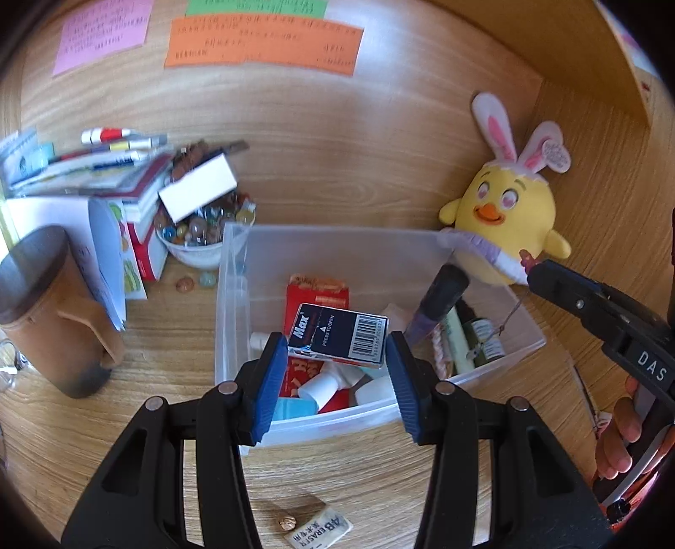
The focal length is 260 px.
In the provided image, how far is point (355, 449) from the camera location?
0.523ft

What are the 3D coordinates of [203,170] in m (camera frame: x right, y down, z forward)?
(-0.121, -0.092, 0.198)

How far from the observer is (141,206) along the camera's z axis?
170mm

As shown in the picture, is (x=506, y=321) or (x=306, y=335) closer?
(x=306, y=335)

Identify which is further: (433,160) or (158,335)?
(433,160)

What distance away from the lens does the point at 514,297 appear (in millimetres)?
213

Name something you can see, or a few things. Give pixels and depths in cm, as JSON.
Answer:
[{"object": "rectangular translucent plastic bin", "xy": [228, 295], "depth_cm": 15.1}, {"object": "matching back panel", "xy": [338, 139], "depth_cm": 28.3}, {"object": "light wood-grain desk", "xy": [359, 477], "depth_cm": 14.2}, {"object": "dark blue cardboard staple box", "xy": [338, 334], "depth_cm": 12.1}]

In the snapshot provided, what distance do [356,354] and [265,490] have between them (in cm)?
12.3

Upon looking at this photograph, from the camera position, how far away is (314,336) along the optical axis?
12.1cm

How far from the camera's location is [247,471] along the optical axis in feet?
0.43

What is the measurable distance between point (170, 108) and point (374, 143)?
9.91 inches

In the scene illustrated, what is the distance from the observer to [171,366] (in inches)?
6.84

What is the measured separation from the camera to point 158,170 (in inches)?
7.46

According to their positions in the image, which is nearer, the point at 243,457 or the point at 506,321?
the point at 243,457

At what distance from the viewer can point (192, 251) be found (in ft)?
0.69

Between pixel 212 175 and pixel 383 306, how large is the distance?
217 millimetres

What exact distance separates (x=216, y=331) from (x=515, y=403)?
139 mm

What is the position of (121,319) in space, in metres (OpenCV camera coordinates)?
(-0.208, 0.045, 0.182)
